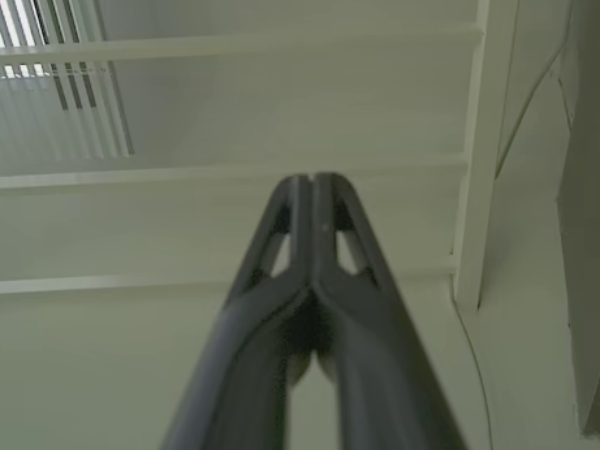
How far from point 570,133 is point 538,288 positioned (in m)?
0.252

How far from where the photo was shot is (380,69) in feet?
3.361

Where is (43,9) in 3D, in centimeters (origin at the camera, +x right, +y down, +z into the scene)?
(-32.9, -27.5, 78.4)

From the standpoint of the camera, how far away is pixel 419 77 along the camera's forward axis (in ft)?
3.386

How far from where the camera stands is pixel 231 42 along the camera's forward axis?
0.754 metres

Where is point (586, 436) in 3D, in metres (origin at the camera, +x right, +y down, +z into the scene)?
(0.438, 0.320, 1.024)

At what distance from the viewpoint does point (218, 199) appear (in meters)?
1.048

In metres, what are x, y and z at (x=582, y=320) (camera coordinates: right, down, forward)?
(0.426, 0.142, 0.992)

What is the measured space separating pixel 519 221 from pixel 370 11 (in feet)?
1.372

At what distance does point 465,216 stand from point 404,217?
13.0cm

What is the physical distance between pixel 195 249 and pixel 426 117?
44.2 centimetres

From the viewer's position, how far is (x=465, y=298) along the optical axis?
102.2 centimetres

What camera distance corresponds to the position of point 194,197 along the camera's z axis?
104.7 cm

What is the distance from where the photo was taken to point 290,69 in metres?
1.021

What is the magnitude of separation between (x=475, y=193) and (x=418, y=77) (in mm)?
244

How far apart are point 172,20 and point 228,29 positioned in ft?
0.289

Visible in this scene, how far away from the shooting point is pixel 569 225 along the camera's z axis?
1010 millimetres

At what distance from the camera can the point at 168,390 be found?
1027 mm
